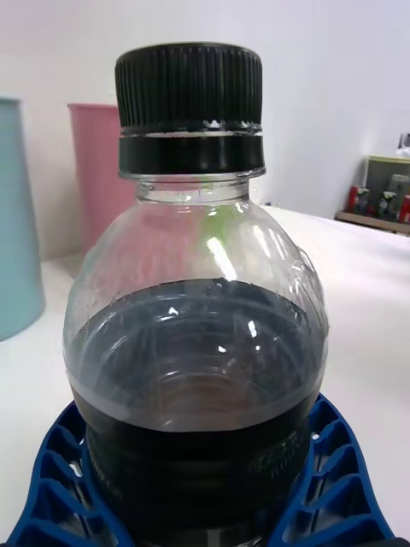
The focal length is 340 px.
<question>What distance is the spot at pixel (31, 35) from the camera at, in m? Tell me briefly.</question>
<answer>About 0.418 metres.</answer>
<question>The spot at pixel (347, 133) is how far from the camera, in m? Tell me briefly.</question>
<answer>Depth: 1.300 metres.</answer>
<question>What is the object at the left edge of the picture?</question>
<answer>It is a light blue container with smooth sides, only partly in view.</answer>
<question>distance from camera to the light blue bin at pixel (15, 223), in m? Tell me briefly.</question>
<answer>About 0.320 metres from the camera.</answer>
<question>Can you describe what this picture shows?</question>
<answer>A clear plastic bottle with a black cap and dark liquid inside is held between blue gripper fingers, with a pink and a light blue container behind it on a white surface.</answer>
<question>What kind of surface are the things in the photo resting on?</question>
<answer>A plain white tabletop</answer>
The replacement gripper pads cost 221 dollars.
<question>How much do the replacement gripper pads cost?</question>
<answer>The replacement gripper pads cost 221 dollars.</answer>
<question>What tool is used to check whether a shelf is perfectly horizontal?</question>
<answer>A spirit level</answer>
